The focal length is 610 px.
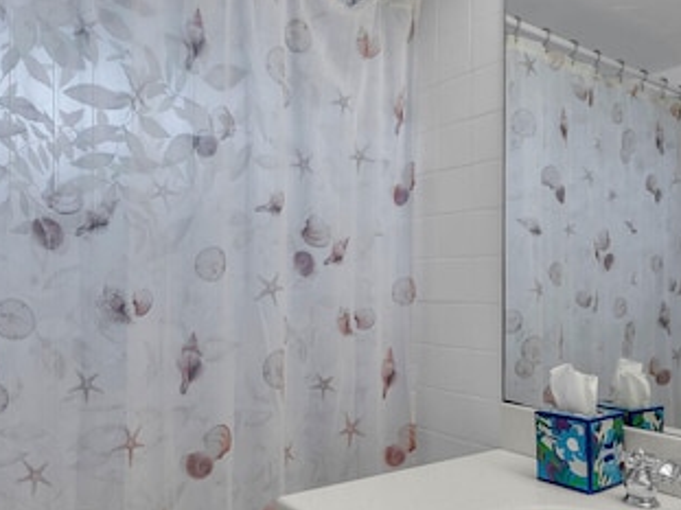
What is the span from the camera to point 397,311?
1696 millimetres

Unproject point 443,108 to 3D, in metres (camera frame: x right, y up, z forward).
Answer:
(0.28, 0.40, 1.68)

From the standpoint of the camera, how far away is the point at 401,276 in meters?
1.71

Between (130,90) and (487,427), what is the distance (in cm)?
115

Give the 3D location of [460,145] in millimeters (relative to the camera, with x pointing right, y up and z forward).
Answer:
(316, 285, 1624)

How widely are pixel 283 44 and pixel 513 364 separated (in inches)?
37.6

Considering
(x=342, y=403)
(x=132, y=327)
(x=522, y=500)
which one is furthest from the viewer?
(x=342, y=403)

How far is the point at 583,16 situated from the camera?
1369 mm

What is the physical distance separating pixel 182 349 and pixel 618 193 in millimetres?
997

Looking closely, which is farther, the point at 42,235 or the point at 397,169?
the point at 397,169

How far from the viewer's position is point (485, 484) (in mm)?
1163

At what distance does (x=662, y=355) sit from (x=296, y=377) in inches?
32.4

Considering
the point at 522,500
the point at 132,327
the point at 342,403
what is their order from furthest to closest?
the point at 342,403 > the point at 132,327 > the point at 522,500

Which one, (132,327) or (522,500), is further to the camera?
(132,327)

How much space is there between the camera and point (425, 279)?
1.72 m

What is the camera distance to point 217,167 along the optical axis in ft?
4.56

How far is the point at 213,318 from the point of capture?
1.37 metres

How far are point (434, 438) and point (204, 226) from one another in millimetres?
860

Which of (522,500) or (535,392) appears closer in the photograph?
(522,500)

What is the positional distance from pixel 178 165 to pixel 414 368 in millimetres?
874

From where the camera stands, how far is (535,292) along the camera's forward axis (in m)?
1.42

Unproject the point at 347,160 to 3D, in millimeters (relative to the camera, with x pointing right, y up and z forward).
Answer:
(15, 244, 1609)

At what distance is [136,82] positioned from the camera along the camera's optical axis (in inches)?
51.4
